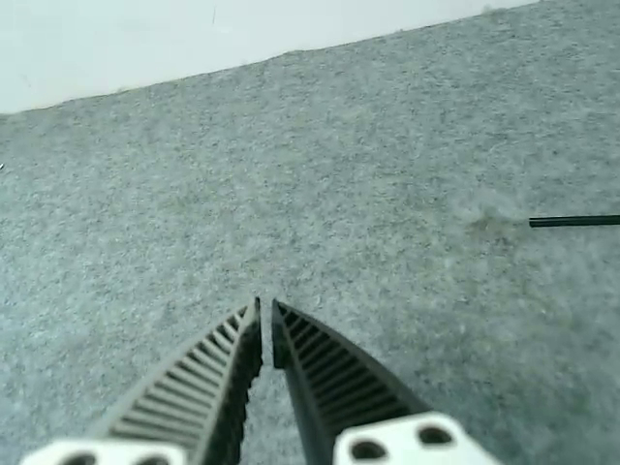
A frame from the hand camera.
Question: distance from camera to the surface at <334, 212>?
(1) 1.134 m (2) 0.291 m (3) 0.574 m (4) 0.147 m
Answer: (2)

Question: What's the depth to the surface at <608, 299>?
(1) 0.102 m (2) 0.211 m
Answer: (2)

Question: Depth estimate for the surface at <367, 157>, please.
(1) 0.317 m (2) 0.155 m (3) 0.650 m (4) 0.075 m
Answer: (1)

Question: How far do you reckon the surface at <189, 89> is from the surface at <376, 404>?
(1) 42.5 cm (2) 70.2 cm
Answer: (1)

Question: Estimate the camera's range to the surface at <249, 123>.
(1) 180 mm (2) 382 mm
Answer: (2)

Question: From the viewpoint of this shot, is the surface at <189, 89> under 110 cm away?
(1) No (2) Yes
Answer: (2)

